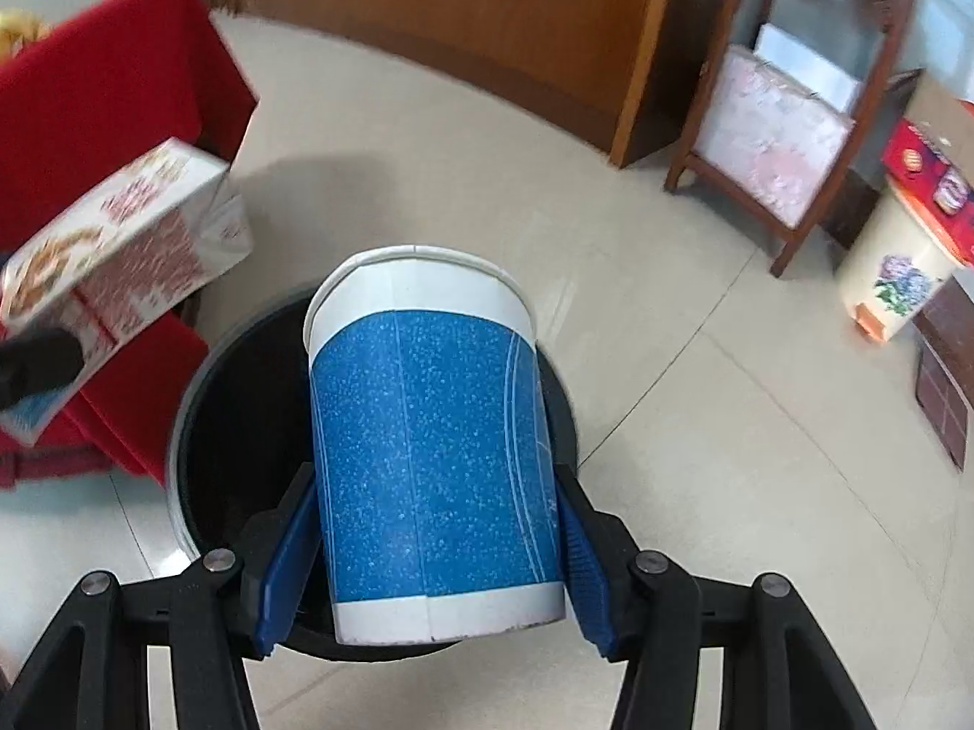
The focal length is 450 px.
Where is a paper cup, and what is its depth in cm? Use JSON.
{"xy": [434, 465], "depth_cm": 8.5}
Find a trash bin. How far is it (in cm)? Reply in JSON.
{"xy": [239, 439], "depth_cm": 30.2}
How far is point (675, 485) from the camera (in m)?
0.465
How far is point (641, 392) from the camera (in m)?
0.533
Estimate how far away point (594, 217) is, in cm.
71.8
